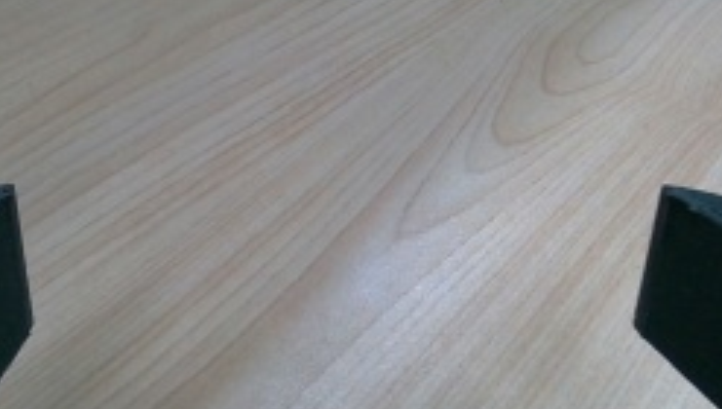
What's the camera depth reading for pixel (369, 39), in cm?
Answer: 17.7 cm
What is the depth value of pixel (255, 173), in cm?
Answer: 13.8 cm
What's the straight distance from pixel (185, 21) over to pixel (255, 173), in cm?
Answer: 7.0 cm
